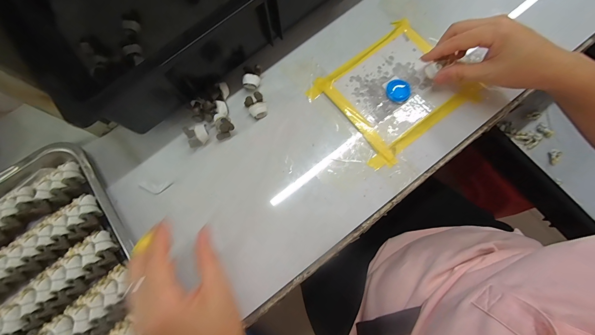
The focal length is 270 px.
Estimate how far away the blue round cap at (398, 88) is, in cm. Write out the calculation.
Endpoints: (398, 78), (398, 103)
Real size ≈ 3.2 cm
Size in the image = 103 − 78 = 25 px
Distance from the camera = focal length × real size / size in the image = 270 × 3.2 / 25 = 34.6 cm
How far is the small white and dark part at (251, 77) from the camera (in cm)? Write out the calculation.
Endpoints: (254, 65), (254, 90)
Real size ≈ 3.2 cm
Size in the image = 90 − 65 = 25 px
Distance from the camera = focal length × real size / size in the image = 270 × 3.2 / 25 = 34.6 cm
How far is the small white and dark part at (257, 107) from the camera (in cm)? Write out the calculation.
Endpoints: (249, 95), (264, 117)
Real size ≈ 3.3 cm
Size in the image = √((264 − 249)² + (117 − 95)²) = 27 px
Distance from the camera = focal length × real size / size in the image = 270 × 3.3 / 27 = 33.0 cm
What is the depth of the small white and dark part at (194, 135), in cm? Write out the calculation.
Endpoints: (193, 125), (200, 146)
Real size ≈ 2.7 cm
Size in the image = √((200 − 193)² + (146 − 125)²) = 22 px
Distance from the camera = focal length × real size / size in the image = 270 × 2.7 / 22 = 33.1 cm
